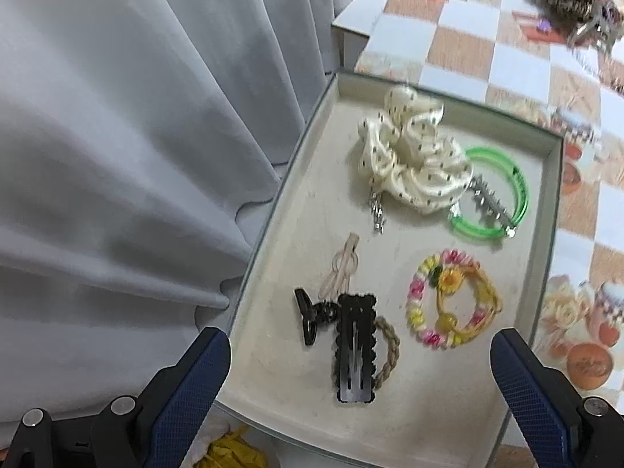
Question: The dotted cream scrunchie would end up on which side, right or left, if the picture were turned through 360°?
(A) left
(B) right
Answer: B

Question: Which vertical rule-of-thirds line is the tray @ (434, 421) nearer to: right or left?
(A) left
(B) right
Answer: B

